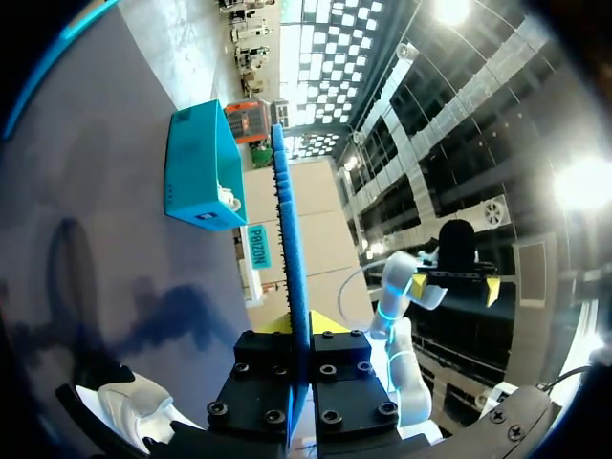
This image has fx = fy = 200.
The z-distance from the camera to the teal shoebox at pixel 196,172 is 0.39 m.
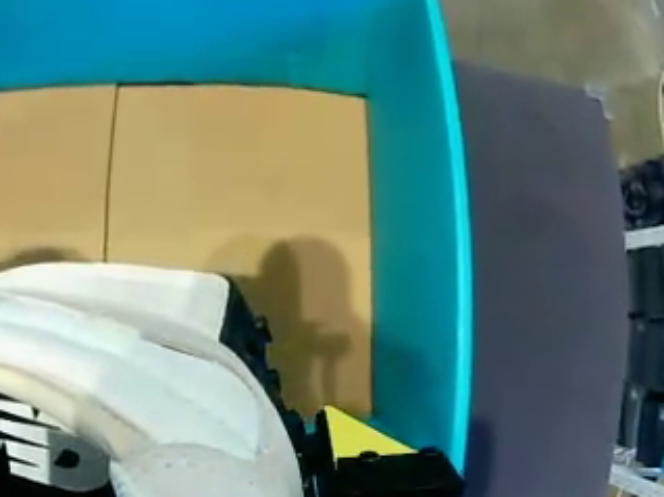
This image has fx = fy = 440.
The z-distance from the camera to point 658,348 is 1.03 m.
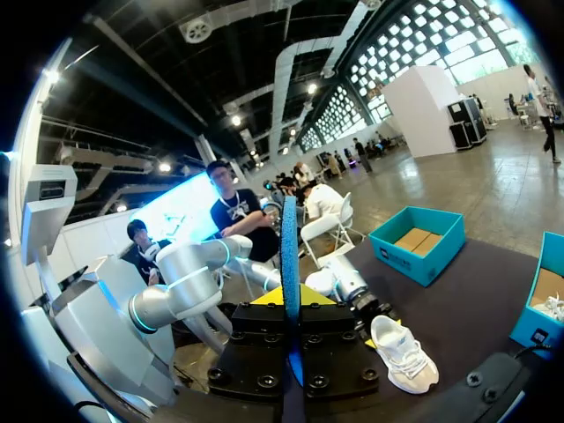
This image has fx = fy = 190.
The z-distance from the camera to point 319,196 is 2.33 m.
